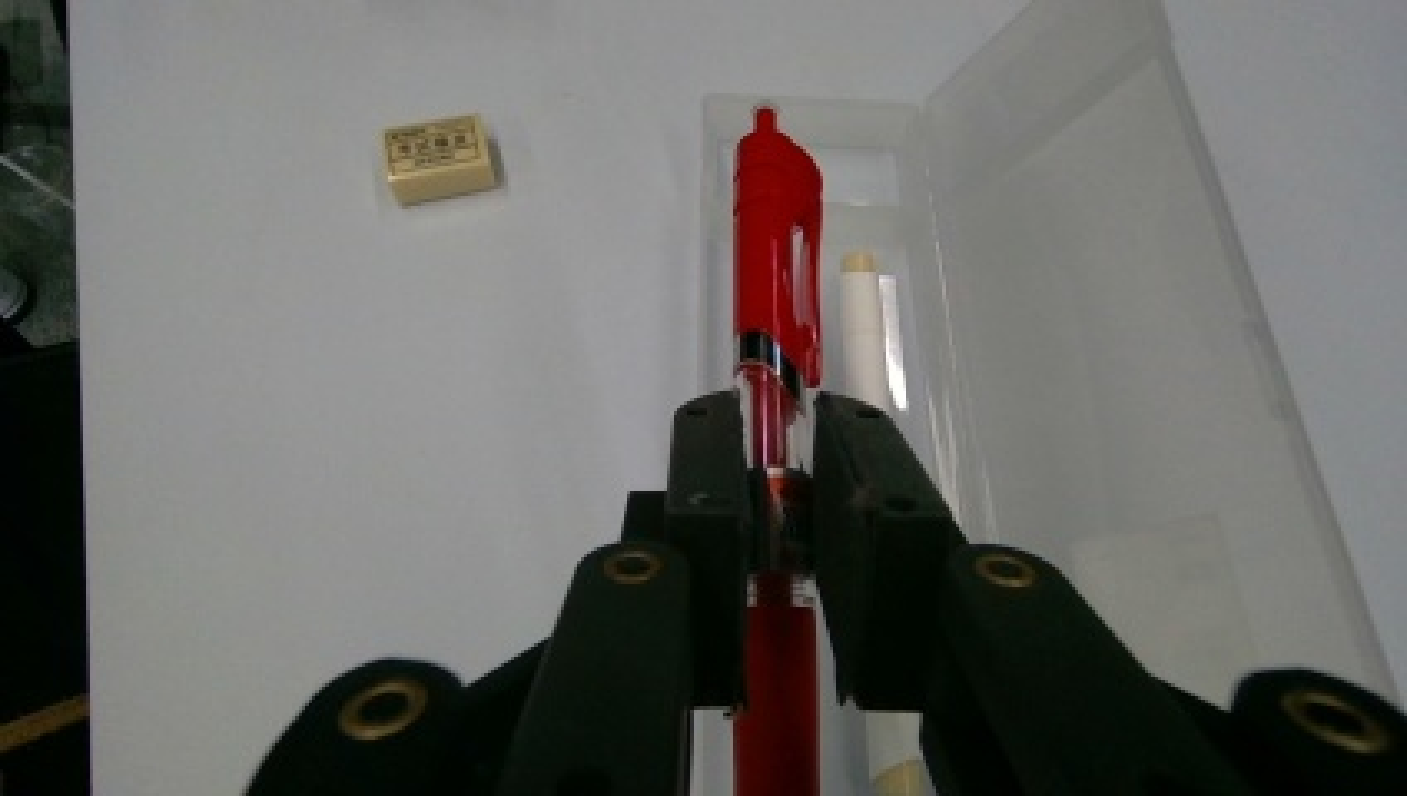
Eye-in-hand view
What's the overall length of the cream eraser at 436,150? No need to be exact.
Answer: approx. 3 centimetres
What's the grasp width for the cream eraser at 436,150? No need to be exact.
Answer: approx. 2 centimetres
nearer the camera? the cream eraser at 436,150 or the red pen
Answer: the red pen
